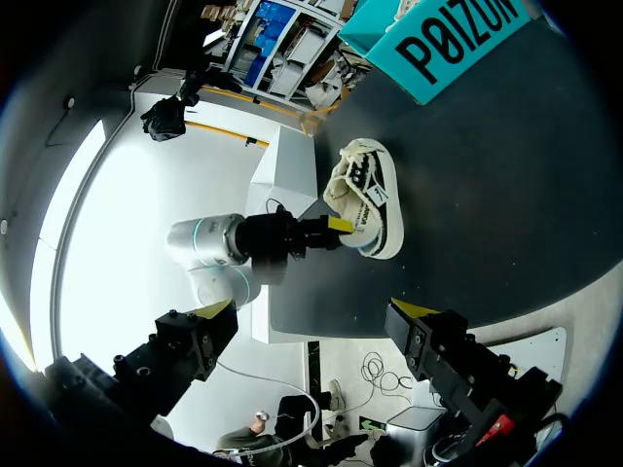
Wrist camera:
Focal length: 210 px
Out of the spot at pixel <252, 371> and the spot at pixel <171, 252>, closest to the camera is the spot at pixel <171, 252>.
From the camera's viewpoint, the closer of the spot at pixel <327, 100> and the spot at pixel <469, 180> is the spot at pixel <469, 180>.
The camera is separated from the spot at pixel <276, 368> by 1.48 m.
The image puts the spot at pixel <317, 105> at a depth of 2.31 m.
